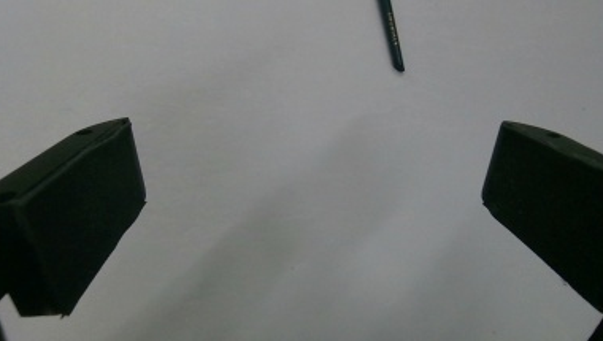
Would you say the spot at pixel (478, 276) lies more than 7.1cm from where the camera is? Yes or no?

Yes.

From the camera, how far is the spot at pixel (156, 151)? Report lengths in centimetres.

16.2

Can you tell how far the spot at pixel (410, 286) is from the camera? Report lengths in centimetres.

14.7

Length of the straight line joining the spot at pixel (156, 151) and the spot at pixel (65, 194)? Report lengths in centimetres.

10.4

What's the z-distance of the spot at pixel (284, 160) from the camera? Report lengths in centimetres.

16.5

